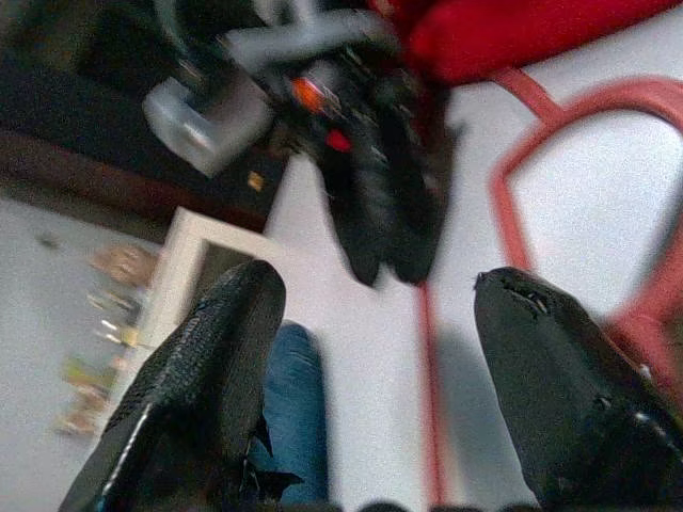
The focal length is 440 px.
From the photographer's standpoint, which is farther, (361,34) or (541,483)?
(361,34)

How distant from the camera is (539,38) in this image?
166mm

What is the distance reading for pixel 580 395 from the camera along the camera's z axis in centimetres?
6.2

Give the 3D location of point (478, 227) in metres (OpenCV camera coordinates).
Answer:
(0.055, -0.011, 0.178)

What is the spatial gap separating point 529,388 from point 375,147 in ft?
0.431

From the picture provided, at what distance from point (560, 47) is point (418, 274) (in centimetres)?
10.5

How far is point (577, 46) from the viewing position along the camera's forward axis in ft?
0.509

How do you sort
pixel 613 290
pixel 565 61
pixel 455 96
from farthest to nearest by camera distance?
1. pixel 455 96
2. pixel 565 61
3. pixel 613 290

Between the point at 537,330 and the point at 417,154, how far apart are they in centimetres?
13.6

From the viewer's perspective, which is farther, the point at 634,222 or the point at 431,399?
the point at 431,399

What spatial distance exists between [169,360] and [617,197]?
11.8 cm

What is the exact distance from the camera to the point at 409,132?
19.6 cm

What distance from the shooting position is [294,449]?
24.7 centimetres

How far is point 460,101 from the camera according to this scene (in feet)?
0.770

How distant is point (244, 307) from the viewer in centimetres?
7.7

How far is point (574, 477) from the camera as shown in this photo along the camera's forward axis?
64mm

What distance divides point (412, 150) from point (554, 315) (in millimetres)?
134

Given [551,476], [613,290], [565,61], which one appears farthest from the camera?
[565,61]

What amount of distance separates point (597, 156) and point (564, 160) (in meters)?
0.014

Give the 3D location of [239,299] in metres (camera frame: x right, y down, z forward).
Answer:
(-0.019, 0.008, 0.078)

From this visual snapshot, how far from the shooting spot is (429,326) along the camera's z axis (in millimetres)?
188

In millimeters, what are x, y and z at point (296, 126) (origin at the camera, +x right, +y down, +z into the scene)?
(-25, -65, 219)

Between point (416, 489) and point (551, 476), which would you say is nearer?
point (551, 476)
